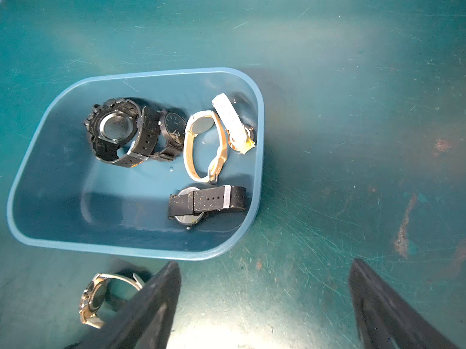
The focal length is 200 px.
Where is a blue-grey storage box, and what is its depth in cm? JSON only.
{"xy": [81, 204], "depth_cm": 24.2}
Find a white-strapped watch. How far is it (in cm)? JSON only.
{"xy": [203, 120], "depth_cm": 23.9}
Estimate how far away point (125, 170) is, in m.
0.254
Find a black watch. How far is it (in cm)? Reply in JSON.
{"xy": [171, 122], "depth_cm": 23.3}
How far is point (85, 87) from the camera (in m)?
0.230
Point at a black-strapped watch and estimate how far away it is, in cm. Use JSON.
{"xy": [117, 122], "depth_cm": 24.1}
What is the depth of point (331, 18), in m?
0.288
